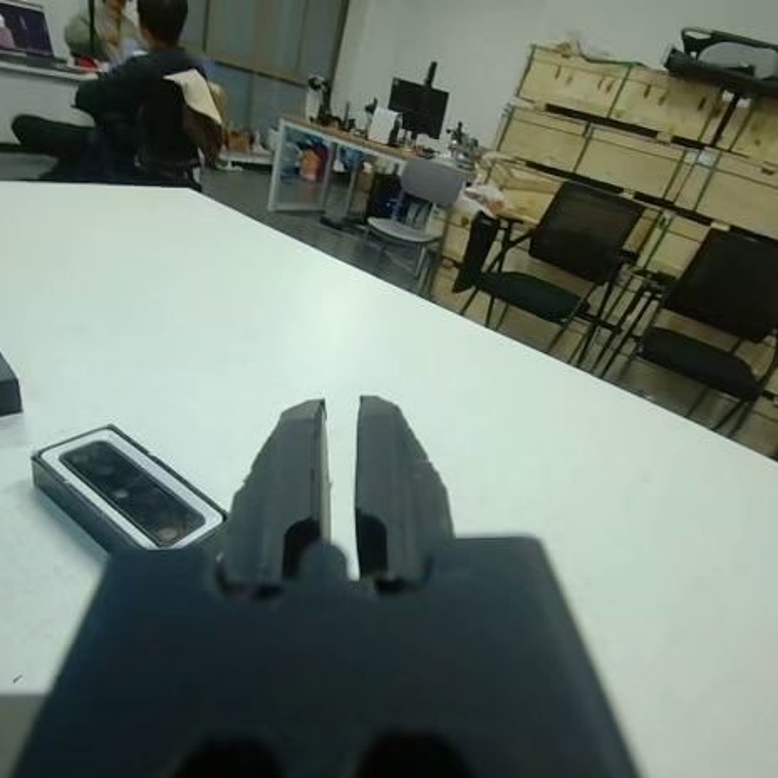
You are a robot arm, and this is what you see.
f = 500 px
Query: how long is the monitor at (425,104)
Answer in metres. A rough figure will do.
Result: 0.41 metres
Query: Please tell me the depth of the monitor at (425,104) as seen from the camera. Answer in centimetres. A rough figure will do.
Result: 343 centimetres
